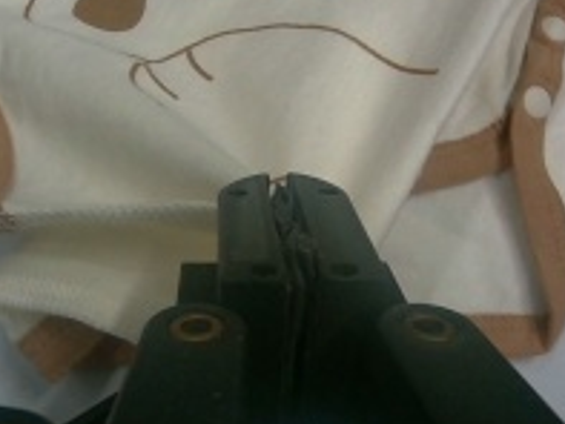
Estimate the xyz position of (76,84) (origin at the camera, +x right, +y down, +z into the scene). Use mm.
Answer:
(-53, -33, 155)

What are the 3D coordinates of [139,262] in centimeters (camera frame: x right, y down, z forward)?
(-3.2, 1.1, 13.5)

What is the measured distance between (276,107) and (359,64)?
0.088ft

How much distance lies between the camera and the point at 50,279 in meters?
0.126

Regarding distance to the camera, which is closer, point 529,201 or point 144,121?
point 144,121

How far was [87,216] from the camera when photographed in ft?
0.436

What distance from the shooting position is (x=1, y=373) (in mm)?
134

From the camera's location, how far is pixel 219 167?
0.137 m

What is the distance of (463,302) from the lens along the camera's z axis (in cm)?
15.8

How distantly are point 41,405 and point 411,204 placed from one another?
0.102 m

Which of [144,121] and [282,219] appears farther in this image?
[144,121]

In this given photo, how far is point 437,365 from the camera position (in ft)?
0.224

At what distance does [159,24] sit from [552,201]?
11.7cm

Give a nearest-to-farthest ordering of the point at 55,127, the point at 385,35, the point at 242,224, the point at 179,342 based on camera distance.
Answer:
the point at 179,342 < the point at 242,224 < the point at 55,127 < the point at 385,35

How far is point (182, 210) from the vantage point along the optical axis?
0.425 feet

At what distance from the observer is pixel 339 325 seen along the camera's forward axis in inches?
3.19

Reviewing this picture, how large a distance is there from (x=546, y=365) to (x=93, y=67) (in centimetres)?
13.5

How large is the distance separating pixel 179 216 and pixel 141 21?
75 millimetres

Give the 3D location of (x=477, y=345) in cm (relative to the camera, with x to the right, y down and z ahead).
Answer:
(2.2, 1.5, 7.2)

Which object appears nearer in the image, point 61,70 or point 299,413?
point 299,413

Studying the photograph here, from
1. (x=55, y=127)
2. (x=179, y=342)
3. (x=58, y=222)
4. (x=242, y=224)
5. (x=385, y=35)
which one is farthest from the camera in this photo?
(x=385, y=35)

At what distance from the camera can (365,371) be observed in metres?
0.079

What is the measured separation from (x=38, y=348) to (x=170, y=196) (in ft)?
0.147
